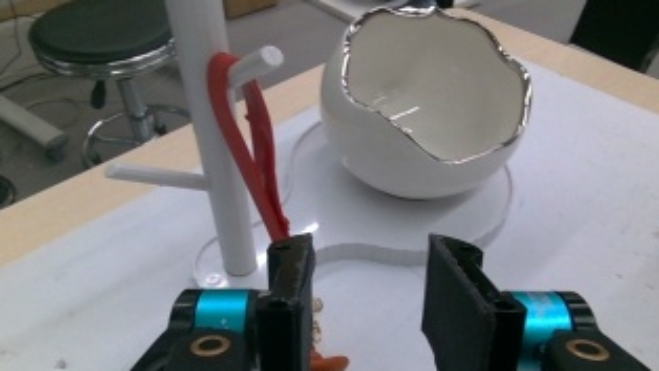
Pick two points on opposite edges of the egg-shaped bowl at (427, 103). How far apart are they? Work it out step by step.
Actual size: about 12.3 cm
Edge pixels: (333, 59), (515, 150)
Apparent size = sqrt((515 - 333)^2 + (150 - 59)^2) = 203 px
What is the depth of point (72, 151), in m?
1.41
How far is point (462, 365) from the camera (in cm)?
8.5
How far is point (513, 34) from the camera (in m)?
0.56
